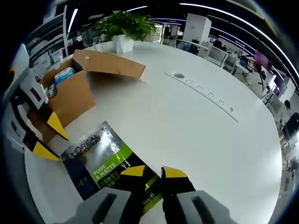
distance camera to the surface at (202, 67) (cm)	43.8
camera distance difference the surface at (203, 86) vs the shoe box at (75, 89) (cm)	16.0
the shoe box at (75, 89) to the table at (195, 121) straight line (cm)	25.1
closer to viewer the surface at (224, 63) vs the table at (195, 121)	table at (195, 121)
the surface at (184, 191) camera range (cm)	6.0
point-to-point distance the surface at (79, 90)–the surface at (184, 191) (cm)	21.8
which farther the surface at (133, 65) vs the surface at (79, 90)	surface at (133, 65)
